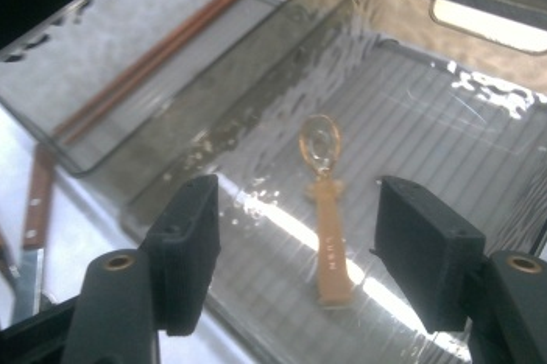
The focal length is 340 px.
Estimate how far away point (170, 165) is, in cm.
17.4
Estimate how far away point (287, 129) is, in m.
0.254
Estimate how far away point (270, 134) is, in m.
0.238
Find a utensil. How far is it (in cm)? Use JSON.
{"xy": [320, 133], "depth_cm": 24.9}
